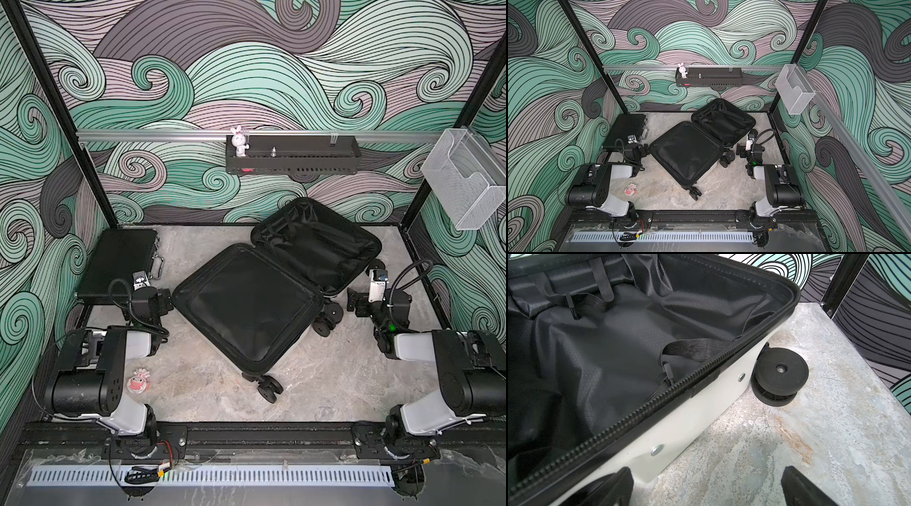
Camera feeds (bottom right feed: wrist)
**how far away is the white shell @ (676, 420) from the camera in this shot
A) 12.4 centimetres
B) 23.9 centimetres
C) 45.8 centimetres**
A

**If I'm looking through this camera, how far away is the black wheel @ (780, 376)?
A) 19.5 centimetres
B) 28.9 centimetres
C) 13.1 centimetres**
A

**The spot at pixel (745, 370) and the zippers @ (629, 416): which of them is farther from the lens?
A) the spot at pixel (745, 370)
B) the zippers @ (629, 416)**
A

